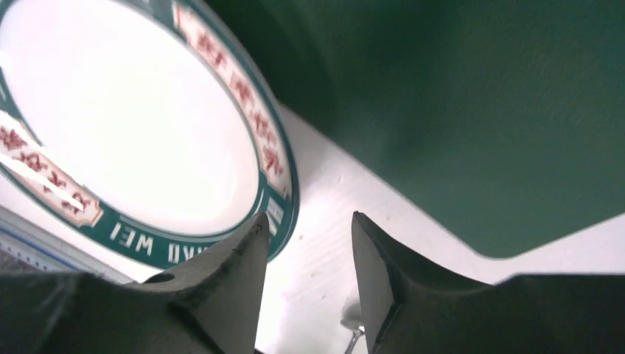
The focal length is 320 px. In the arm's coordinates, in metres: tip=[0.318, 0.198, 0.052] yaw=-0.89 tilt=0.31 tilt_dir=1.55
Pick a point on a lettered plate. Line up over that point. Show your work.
Lettered plate: at (146, 150)
Spot straight below the gripper: (325, 173)
Offset right in the picture ≈ -0.111 m
Offset up in the picture ≈ 0.001 m
Picture right, in the arm's axes = (cos(yaw), sin(yaw)) = (cos(-0.89), sin(-0.89)) = (0.629, -0.777)
Picture up, in the arm's axes = (-sin(yaw), cos(yaw)) = (0.777, 0.629)
Move = offset right × picture right + offset up × picture up = -0.111 × (0.629, -0.777) + 0.001 × (0.777, 0.629) = (-0.069, 0.087) m
Target = tip + move = (0.318, 0.198) + (-0.069, 0.087) = (0.249, 0.285) m
Length of the move = √((-0.069)² + 0.087²) = 0.111 m
Lined up before the move (within 0.02 m)? 0.111 ≥ 0.02, so no
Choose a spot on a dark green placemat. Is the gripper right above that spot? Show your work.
Dark green placemat: at (463, 91)
Spot straight below the gripper: (325, 173)
Offset right in the picture ≈ 0.057 m
Offset up in the picture ≈ 0.054 m
Picture right, in the arm's axes = (cos(yaw), sin(yaw)) = (cos(-0.89), sin(-0.89)) = (0.629, -0.777)
Picture up, in the arm's axes = (-sin(yaw), cos(yaw)) = (0.777, 0.629)
Move = offset right × picture right + offset up × picture up = 0.057 × (0.629, -0.777) + 0.054 × (0.777, 0.629) = (0.078, -0.010) m
Target = tip + move = (0.318, 0.198) + (0.078, -0.010) = (0.396, 0.188) m
Length of the move = √(0.078² + (-0.010)²) = 0.079 m
Lined up (within 0.02 m)? 0.079 ≥ 0.02, so no
